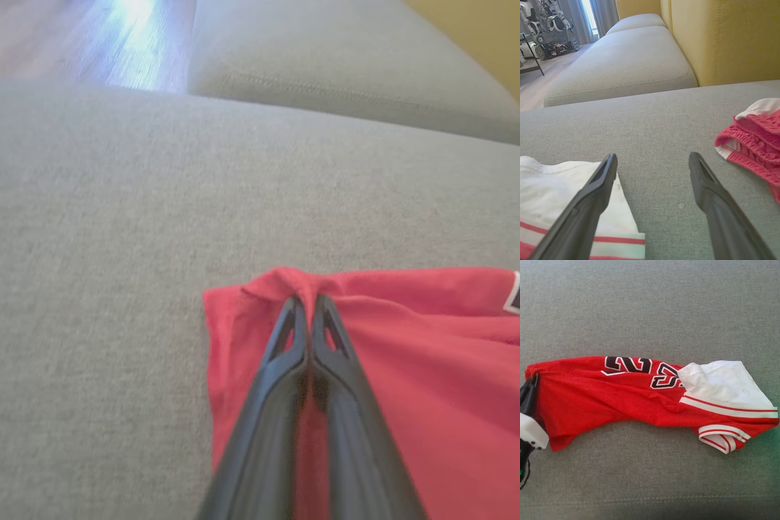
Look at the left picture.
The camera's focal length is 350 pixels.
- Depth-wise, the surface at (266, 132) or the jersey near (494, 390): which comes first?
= jersey near (494, 390)
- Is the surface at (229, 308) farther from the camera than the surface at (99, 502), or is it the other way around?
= surface at (229, 308)
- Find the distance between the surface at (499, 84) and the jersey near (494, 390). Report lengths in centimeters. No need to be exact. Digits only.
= 74
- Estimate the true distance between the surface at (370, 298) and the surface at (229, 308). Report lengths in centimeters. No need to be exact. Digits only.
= 6
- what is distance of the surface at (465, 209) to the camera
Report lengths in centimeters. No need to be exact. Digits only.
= 24
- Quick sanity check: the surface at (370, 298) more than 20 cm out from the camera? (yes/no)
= no
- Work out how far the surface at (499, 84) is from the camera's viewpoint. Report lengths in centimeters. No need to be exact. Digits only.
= 62
